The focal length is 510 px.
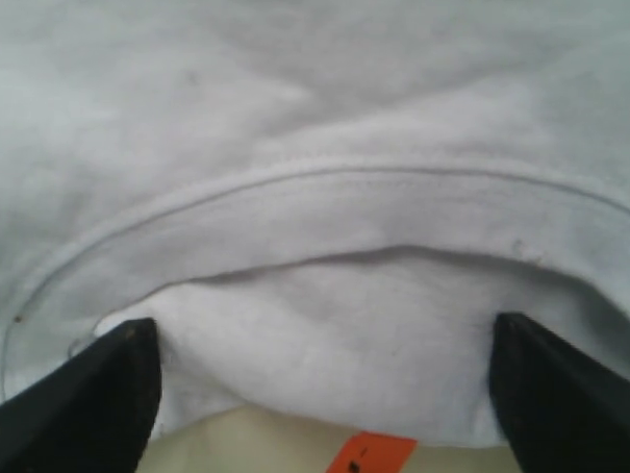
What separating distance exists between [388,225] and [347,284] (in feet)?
0.063

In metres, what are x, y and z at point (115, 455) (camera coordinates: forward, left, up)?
(0.099, 0.037, -0.041)

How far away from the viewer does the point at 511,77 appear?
3.75 inches

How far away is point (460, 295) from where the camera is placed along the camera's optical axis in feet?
0.384

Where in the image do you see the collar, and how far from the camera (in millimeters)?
(331,208), 107 millimeters

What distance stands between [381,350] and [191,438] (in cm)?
6.5

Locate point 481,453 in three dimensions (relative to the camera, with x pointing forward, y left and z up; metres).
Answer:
(0.148, -0.047, -0.061)

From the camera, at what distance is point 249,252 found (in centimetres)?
11.3

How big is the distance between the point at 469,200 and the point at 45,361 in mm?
111

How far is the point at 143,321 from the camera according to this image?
0.114 meters

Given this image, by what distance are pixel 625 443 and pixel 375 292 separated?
0.187 ft

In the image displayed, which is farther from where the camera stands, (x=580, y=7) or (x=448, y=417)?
(x=448, y=417)

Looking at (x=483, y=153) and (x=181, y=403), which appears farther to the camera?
(x=181, y=403)

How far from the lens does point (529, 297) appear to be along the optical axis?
115 mm

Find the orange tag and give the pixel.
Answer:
(367, 465)

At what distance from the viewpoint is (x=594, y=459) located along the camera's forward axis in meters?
0.080

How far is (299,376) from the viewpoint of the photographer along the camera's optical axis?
0.122 meters

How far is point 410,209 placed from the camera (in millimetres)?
106
